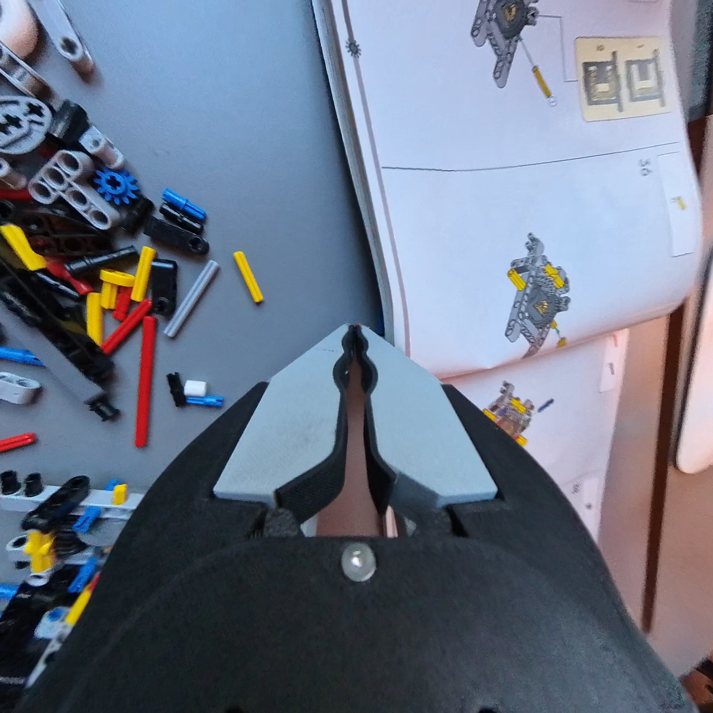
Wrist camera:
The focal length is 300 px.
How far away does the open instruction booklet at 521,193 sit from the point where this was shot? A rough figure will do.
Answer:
~0.15 m
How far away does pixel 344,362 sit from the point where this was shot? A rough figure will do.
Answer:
~0.11 m
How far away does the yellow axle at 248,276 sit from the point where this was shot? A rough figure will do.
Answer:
~0.14 m
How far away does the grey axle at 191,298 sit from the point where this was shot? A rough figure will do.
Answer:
~0.13 m
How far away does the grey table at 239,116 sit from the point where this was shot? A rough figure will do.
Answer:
~0.12 m
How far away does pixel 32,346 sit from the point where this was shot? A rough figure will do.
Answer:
~0.11 m
